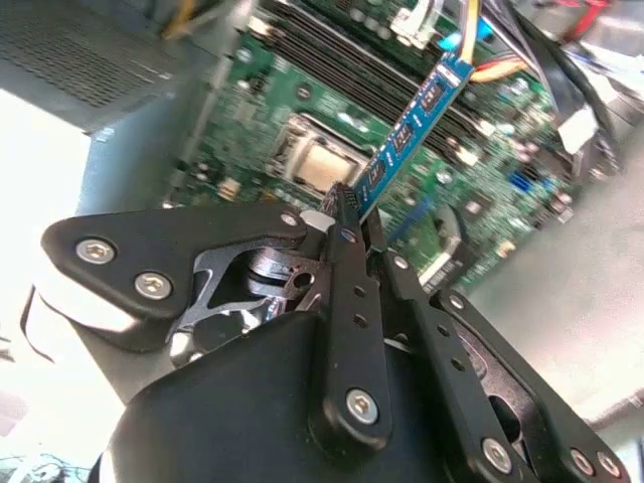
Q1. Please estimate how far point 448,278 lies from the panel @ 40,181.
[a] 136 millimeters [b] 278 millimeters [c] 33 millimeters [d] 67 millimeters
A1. [b] 278 millimeters

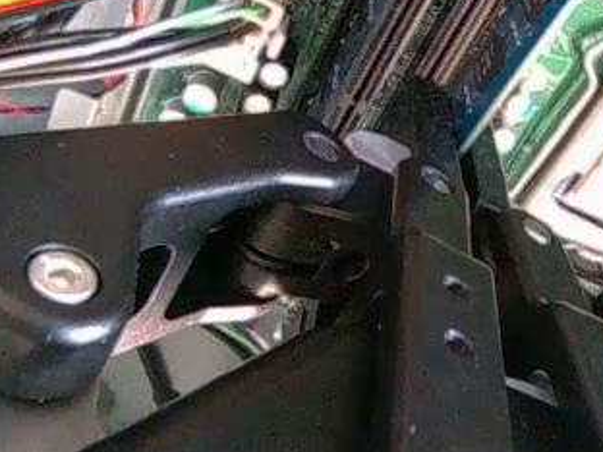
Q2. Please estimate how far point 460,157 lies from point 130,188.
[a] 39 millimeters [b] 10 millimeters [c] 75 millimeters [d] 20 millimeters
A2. [c] 75 millimeters

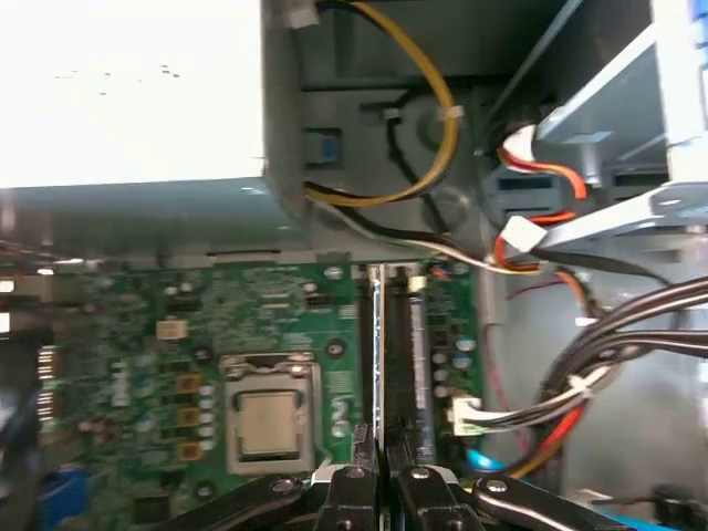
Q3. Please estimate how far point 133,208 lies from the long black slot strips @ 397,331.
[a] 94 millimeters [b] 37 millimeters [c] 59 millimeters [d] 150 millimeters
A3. [d] 150 millimeters

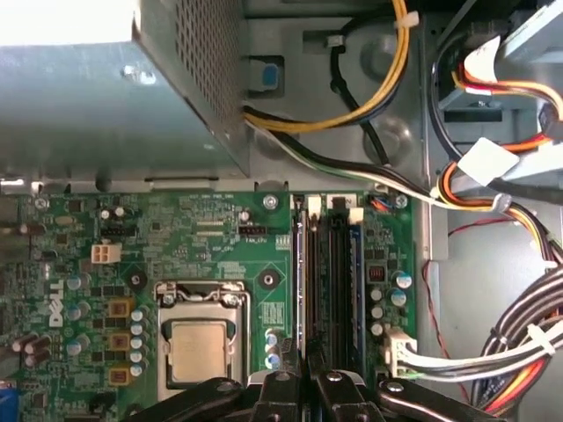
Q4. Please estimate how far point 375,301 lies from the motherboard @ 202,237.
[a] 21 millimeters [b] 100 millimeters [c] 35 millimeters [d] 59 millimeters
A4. [b] 100 millimeters

